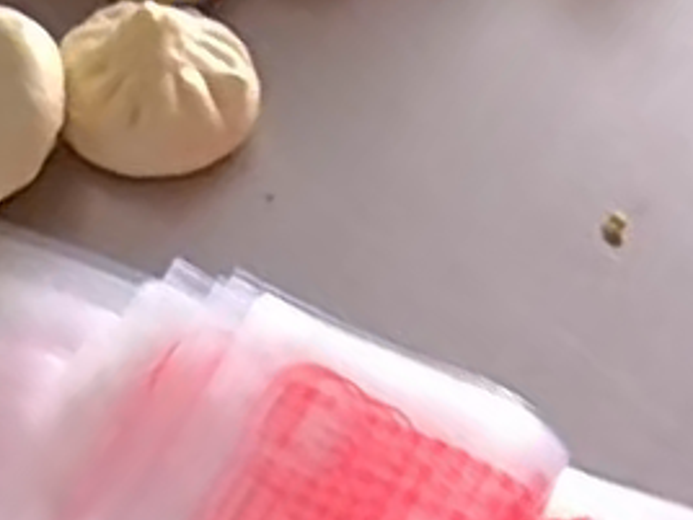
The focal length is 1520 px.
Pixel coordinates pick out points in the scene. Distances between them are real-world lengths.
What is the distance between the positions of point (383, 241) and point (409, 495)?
0.125 meters

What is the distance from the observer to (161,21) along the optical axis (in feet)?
1.831

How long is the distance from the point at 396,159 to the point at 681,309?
121mm

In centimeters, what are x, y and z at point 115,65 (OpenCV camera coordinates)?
(-8.5, -7.1, 55.6)

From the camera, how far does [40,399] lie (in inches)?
19.93

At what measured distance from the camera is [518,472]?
19.11 inches

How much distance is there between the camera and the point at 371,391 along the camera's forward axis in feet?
1.628

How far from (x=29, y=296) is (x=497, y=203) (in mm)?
179

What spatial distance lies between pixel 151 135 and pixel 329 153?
72 millimetres

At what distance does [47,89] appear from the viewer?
54.5 centimetres

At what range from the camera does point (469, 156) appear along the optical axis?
0.592 metres

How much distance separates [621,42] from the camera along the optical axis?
0.612 metres

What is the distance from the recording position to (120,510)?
0.482 m

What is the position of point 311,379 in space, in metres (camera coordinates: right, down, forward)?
(-0.012, 0.039, 0.500)

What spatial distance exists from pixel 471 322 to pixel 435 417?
6.5 centimetres

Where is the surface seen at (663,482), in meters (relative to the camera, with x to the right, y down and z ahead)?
(0.106, 0.075, 0.518)

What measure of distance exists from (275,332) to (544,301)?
106 millimetres

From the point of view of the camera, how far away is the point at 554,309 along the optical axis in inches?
21.74
